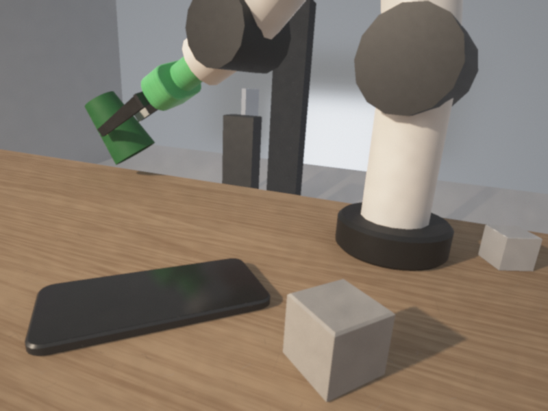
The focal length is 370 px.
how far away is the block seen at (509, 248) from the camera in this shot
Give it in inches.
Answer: 14.0
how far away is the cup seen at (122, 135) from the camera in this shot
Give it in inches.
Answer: 23.5
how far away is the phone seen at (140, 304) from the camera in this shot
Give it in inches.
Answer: 10.3
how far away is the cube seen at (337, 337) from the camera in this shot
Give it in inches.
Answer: 7.3
